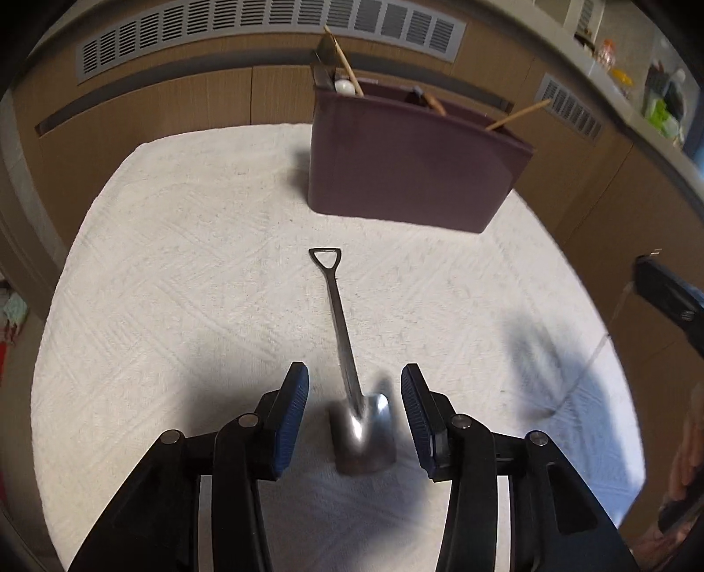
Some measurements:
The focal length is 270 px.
Is pixel (520, 306) located more distant from the camera compared to pixel (265, 389)? Return JSON. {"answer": true}
how much behind pixel (419, 411) is pixel (286, 358)
Use m. Return JSON. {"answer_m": 0.060}
Is the shovel-shaped metal spoon @ (340, 334) in excess of 0.2 m from the lens? Return JSON. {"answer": false}
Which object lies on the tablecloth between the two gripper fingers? A shovel-shaped metal spoon.
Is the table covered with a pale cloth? Yes, a pale cloth covers the table.
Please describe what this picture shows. A robotic gripper is positioned over a metal utensil on a covered table, with a dark purple container holding several items behind it.
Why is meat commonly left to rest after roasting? Resting allows the meat to retain more of its juices when it is carved.
